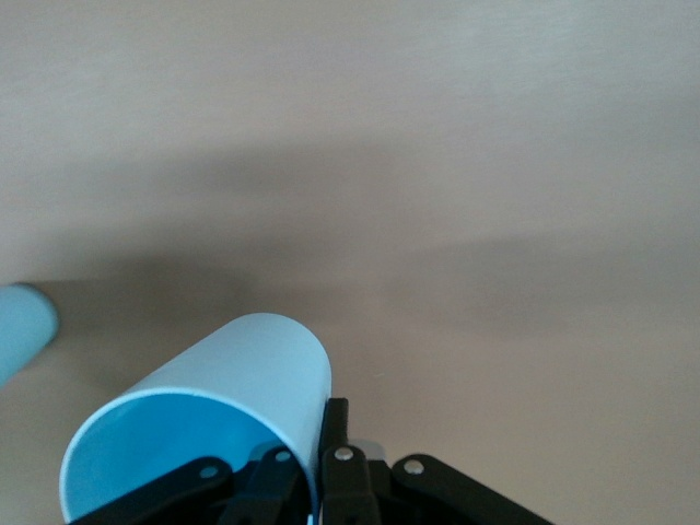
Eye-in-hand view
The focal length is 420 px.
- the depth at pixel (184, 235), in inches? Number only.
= 11.7
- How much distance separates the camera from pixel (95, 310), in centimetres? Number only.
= 32.5
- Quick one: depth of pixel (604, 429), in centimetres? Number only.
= 32.2
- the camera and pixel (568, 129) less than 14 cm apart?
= No
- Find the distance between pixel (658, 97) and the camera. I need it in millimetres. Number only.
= 242
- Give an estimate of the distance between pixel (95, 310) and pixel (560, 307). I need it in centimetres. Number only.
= 34.4
